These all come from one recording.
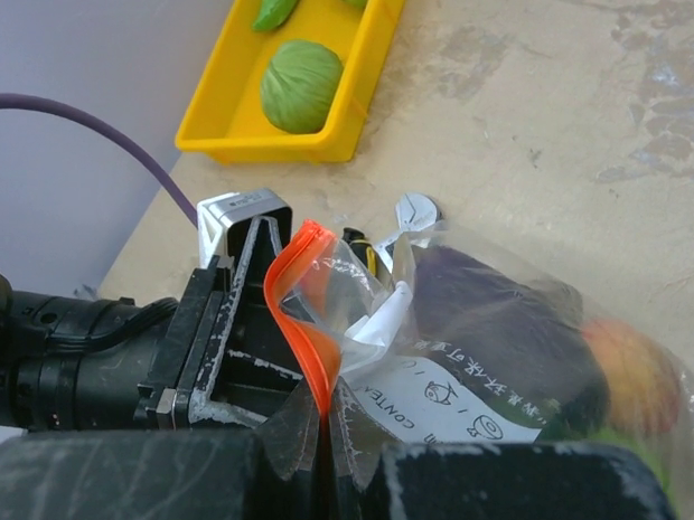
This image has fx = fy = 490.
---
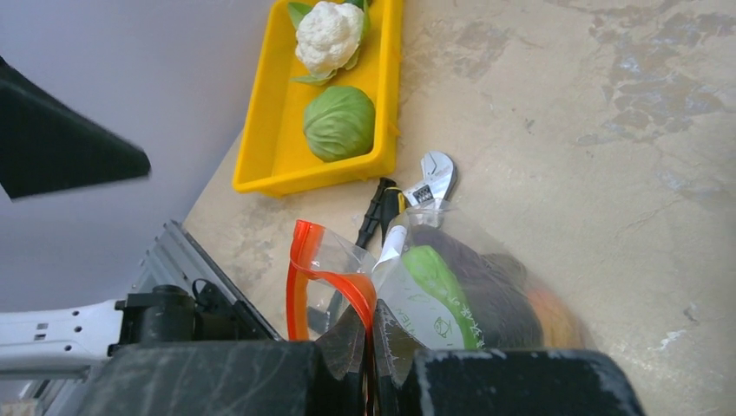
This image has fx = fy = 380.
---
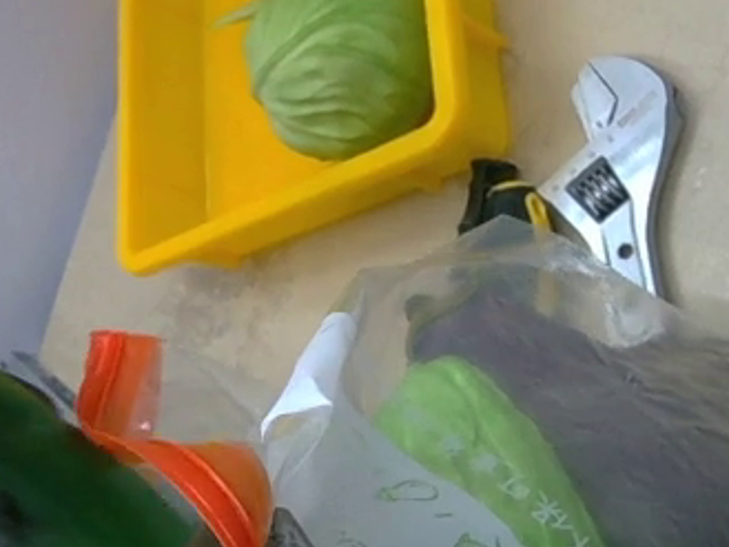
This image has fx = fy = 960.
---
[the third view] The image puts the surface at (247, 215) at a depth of forty-nine centimetres.
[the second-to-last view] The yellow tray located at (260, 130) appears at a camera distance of fifty-nine centimetres.
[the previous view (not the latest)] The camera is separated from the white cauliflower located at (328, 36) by fifty-three centimetres.
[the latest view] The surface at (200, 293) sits sixty centimetres from the camera.
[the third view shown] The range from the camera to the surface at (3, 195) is seventy centimetres.
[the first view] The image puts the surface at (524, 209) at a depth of forty centimetres.
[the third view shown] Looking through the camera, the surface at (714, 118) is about thirty-nine centimetres away.
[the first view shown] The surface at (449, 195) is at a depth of forty-four centimetres.
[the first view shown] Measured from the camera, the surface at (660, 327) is thirty-three centimetres away.
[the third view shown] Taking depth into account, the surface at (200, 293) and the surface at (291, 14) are twenty-one centimetres apart.
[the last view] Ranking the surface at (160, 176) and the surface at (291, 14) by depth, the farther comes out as the surface at (160, 176).
